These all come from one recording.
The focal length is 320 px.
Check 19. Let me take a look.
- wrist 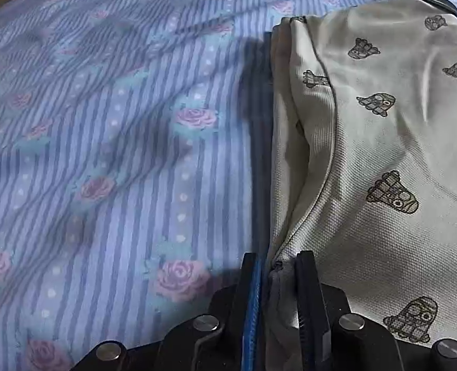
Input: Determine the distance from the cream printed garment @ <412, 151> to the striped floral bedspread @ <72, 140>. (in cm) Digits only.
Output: 18.0
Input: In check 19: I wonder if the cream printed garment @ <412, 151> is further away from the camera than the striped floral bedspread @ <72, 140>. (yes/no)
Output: no
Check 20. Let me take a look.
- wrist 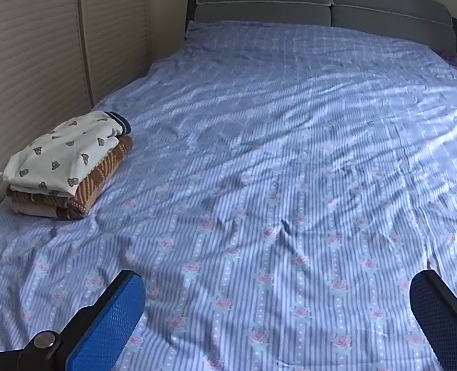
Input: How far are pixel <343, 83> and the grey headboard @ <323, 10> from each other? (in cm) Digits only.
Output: 110.2
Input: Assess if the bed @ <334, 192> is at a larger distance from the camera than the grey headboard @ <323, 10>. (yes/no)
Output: no
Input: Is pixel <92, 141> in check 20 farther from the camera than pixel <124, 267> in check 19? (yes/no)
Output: yes
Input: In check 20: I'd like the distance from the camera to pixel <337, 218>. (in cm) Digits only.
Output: 50.8
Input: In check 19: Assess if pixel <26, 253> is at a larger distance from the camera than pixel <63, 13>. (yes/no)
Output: no
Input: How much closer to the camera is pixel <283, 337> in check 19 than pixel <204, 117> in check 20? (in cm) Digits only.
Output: 72.1
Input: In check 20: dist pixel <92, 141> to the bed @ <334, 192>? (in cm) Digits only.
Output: 45.7
